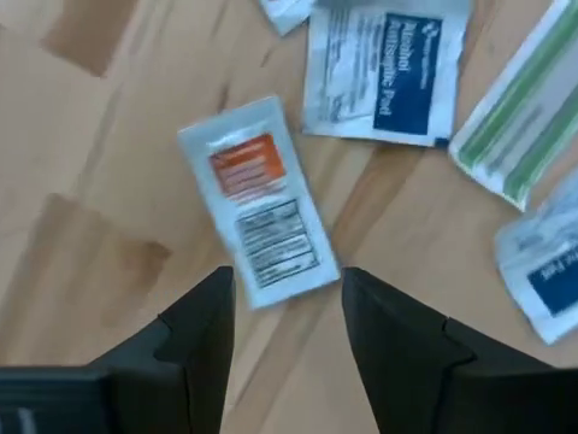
Query: Estimate the distance from the camera to the orange label seen at (248, 165).
Result: approx. 13.3 centimetres
Query: So how far away from us is the dark-blue label seen at (388, 70) in this picture?
Result: approx. 13.4 centimetres
Query: depth of pixel (278, 182)
Result: approx. 13.6 centimetres
Query: Camera distance of the green-and-white strip seen at (537, 103)?
Result: approx. 14.4 centimetres
Query: distance from camera to pixel (110, 148)?
Result: approx. 12.6 centimetres
Query: What is the true 3D distance from the dark-blue label seen at (388, 70) to the orange label seen at (248, 165)?
Result: approx. 5.7 centimetres
Query: Please estimate how far pixel (455, 282) lies from the green-and-white strip seen at (537, 103).
Result: approx. 7.0 centimetres
